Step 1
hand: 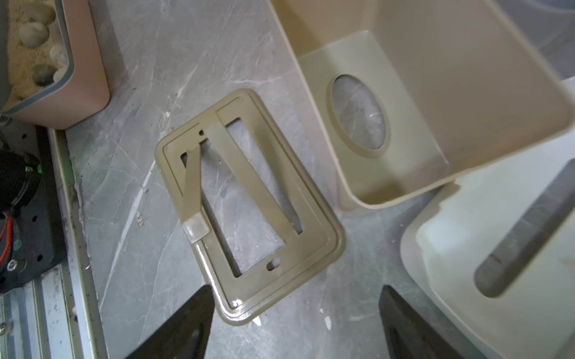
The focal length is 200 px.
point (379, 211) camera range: 18.1 cm
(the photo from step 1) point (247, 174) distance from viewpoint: 20.2 cm
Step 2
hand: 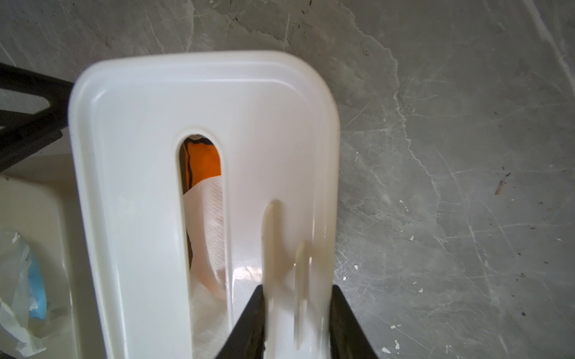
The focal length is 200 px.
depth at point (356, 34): 17.2 cm
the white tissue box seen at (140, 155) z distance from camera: 10.7 cm
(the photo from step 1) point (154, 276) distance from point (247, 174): 12.2 cm
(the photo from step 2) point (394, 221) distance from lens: 19.3 cm
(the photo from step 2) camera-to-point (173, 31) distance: 20.4 cm
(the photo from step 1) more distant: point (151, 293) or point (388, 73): Point (388, 73)
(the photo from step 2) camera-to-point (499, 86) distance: 15.9 cm
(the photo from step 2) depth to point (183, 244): 11.7 cm
